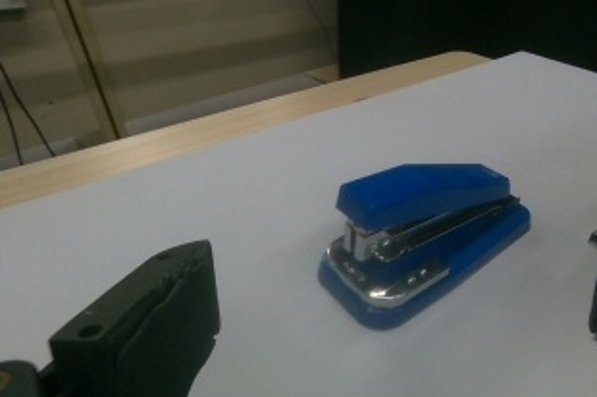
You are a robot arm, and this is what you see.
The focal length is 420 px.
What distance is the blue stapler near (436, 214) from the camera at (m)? 0.207 metres
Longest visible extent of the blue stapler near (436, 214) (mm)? 116 millimetres
